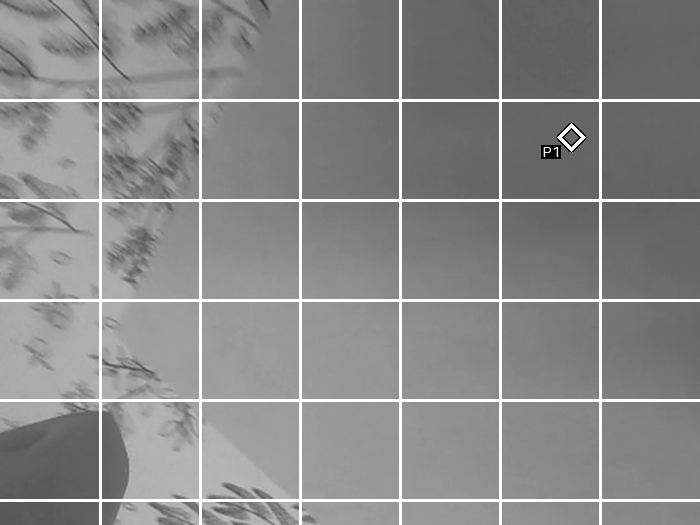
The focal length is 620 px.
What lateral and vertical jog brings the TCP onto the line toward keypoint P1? Right by 1.1 in / up by 1.3 in
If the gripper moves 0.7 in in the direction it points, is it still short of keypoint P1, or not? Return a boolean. True
